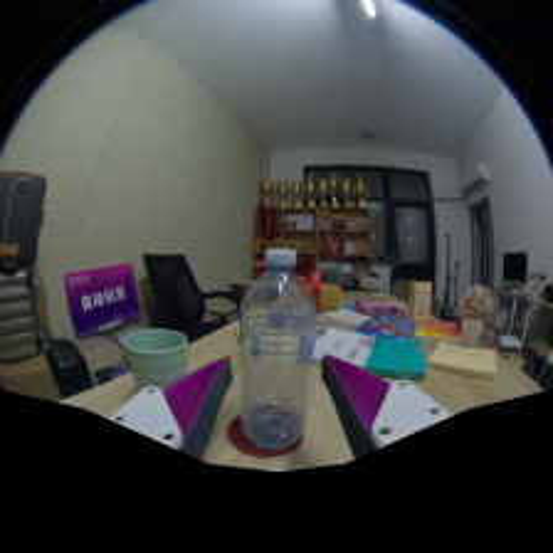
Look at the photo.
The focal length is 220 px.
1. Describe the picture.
A gripper with purple ridged fingers is positioned around a clear plastic bottle on a wooden table, with a green cup, books and a shelf topped with trophies beyond.
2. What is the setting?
It is an office-like room with a light wooden table in the foreground.
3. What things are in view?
Plastic bottle, green cup, coaster, books, chair, trophies, purple sign
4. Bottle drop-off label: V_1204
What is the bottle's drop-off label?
V_1204
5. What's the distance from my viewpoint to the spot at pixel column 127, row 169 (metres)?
1.17m
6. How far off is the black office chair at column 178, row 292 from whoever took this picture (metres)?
1.44m
